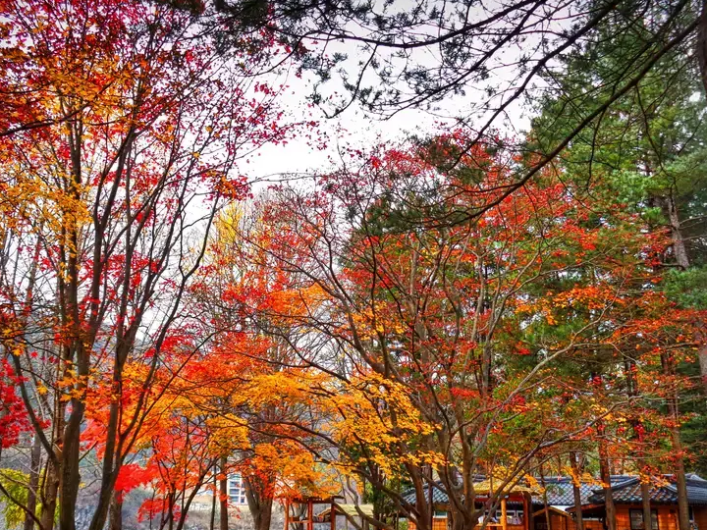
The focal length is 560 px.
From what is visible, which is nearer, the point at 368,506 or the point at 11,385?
the point at 11,385

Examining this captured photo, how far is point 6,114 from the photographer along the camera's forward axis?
6.60 meters

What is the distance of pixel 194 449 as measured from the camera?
55.3ft

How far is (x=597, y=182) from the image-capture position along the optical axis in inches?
515

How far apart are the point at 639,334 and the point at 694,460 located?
840 centimetres

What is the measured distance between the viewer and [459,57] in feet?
14.5

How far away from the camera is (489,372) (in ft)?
47.4

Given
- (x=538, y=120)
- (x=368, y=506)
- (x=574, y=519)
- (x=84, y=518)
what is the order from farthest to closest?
(x=84, y=518) > (x=368, y=506) > (x=574, y=519) > (x=538, y=120)

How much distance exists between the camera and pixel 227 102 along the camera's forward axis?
9536 millimetres

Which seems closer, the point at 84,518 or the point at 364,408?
the point at 364,408

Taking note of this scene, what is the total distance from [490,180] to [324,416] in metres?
10.0

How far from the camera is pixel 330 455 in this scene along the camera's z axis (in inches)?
919

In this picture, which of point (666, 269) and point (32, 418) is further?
point (666, 269)

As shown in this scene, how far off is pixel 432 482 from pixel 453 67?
10.4m

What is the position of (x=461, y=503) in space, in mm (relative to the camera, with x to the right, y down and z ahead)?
(2295, 5109, 11712)

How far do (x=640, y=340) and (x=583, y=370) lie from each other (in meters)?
2.32

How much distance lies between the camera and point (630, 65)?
13.4 ft

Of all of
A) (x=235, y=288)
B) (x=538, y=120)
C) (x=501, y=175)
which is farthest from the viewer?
(x=235, y=288)

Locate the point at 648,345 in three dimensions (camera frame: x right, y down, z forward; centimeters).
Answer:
(812, 224, 1532)

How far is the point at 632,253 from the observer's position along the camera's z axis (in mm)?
15551

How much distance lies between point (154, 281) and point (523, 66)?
6.80 meters

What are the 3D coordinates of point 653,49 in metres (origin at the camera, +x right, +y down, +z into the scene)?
(2.22, -1.59, 4.23)

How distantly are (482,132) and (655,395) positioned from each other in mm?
11880
